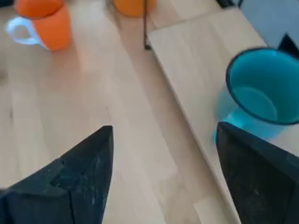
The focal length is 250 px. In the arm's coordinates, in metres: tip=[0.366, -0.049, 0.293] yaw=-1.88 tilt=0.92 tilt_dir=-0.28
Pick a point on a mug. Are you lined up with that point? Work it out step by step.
Mug: at (270, 96)
Spot straight below the gripper: (155, 220)
Gap right in the picture ≈ 0.175 m
Gap up in the picture ≈ 0.157 m
Picture right, in the arm's axes = (cos(yaw), sin(yaw)) = (cos(-1.88), sin(-1.88)) = (-0.304, -0.953)
Picture up, in the arm's axes = (-sin(yaw), cos(yaw)) = (0.953, -0.304)
Move = gap right * picture right + gap up * picture up = 0.175 * (-0.304, -0.953) + 0.157 * (0.953, -0.304) = (0.096, -0.215) m
New position = tip + move = (0.366, -0.049) + (0.096, -0.215) = (0.462, -0.264) m
Length of the move = sqrt(0.096^2 + (-0.215)^2) = 0.235 m
Lined up (within 0.02 m)? 0.235 >= 0.02, so no
